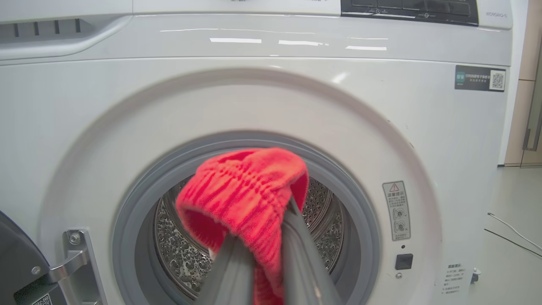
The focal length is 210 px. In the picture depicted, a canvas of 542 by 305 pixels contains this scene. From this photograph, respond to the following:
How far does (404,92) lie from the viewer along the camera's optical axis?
0.687ft

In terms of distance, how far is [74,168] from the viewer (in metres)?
0.208

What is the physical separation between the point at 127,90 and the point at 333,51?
20.0 cm

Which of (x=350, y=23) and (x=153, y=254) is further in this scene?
(x=153, y=254)

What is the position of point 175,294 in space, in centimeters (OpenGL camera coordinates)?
(-14.6, -19.7, -30.9)

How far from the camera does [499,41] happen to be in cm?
20.3

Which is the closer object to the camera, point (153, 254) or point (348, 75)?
point (348, 75)

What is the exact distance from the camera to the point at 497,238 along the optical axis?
3.552 ft

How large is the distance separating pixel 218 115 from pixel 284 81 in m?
0.075

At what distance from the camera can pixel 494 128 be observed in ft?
0.716

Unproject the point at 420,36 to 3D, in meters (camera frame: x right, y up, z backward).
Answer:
(0.147, 0.126, -0.199)

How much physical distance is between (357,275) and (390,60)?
24.7cm

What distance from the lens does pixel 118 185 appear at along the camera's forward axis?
0.217 m

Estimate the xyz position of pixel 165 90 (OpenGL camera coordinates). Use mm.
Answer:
(-104, 72, -200)

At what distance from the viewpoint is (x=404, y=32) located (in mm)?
197

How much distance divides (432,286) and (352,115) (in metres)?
0.235

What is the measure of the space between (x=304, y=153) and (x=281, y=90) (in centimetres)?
7.0

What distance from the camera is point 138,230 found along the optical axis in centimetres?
23.2

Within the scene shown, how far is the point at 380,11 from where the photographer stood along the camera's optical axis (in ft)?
0.635

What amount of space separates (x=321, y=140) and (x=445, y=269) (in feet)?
0.732
